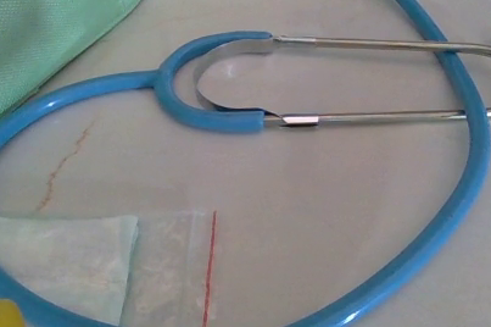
does the tool need to go right to center on the blue stethoscope at (229, 120) No
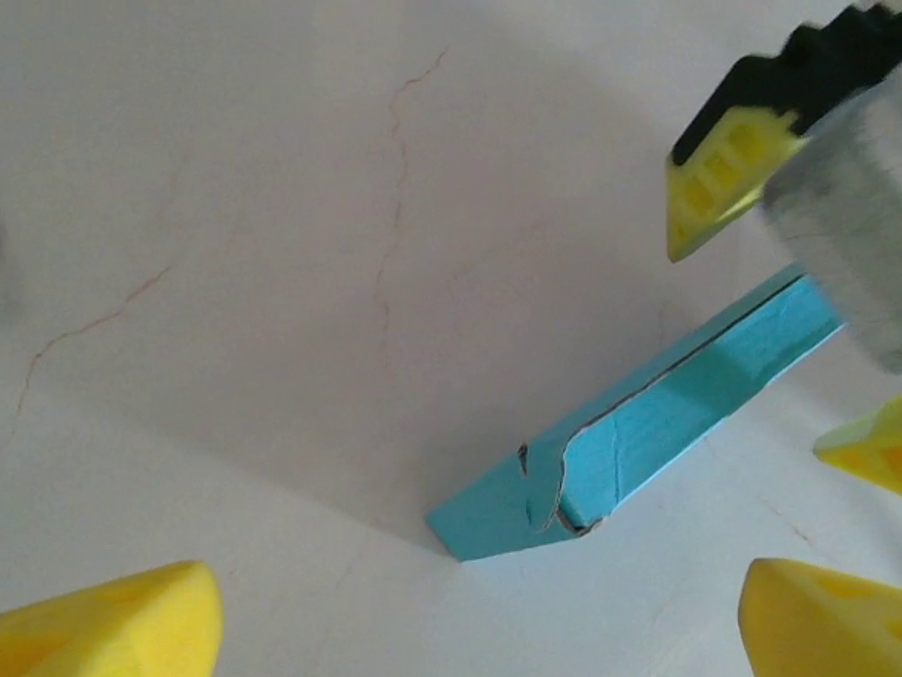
does the tool need to go right to center on the box at (654, 438) Yes
